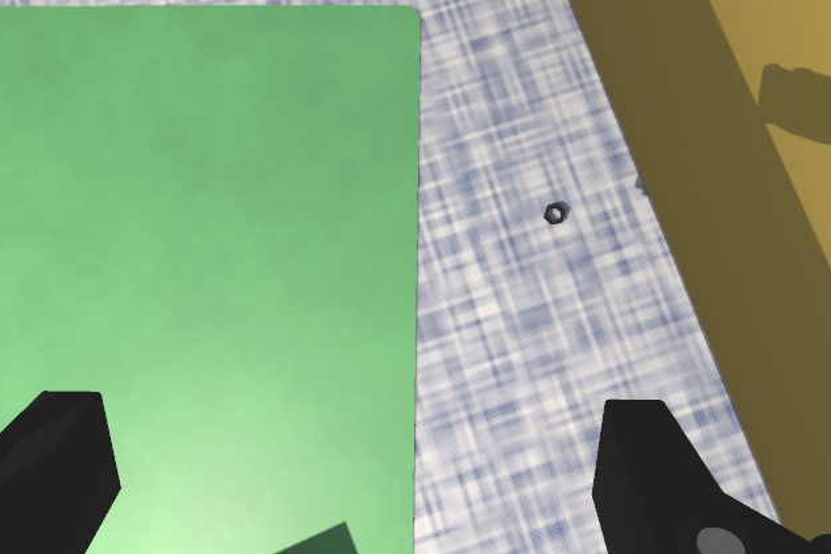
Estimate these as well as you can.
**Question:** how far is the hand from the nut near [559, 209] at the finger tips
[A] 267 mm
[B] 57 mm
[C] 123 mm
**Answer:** [A]

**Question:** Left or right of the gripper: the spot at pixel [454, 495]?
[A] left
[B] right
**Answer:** [B]

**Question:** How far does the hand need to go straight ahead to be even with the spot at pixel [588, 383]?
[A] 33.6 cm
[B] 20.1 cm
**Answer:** [B]

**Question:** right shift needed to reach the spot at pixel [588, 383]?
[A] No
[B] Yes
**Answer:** [B]

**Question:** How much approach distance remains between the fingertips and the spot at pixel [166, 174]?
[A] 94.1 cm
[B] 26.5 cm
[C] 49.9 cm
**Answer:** [B]

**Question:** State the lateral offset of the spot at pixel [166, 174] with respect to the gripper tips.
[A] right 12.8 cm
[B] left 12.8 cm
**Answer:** [B]

